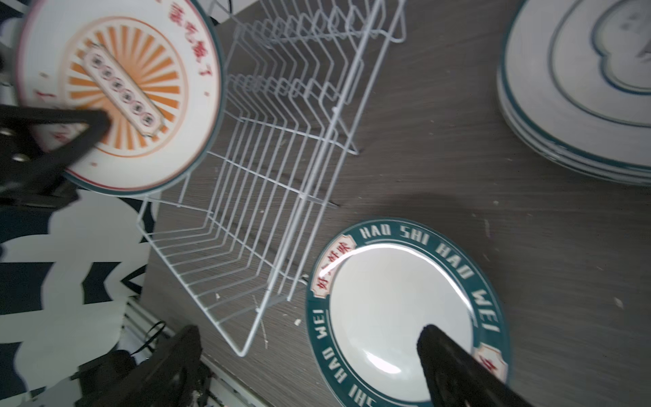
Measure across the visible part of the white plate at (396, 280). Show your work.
True size ≈ 17.7 cm
Edges: (310, 340), (489, 285)
Size in pixels = √((489 − 310)² + (340 − 285)²) = 187 px
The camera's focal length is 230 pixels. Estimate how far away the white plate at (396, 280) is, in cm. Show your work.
Depth = focal length × true size ÷ size in pixels = 230 × 17.7 ÷ 187 = 21.8 cm
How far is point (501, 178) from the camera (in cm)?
22.2
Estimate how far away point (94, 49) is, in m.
0.194
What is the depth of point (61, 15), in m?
0.186
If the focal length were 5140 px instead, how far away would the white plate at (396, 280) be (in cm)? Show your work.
Depth = focal length × true size ÷ size in pixels = 5140 × 17.7 ÷ 187 = 486.5 cm
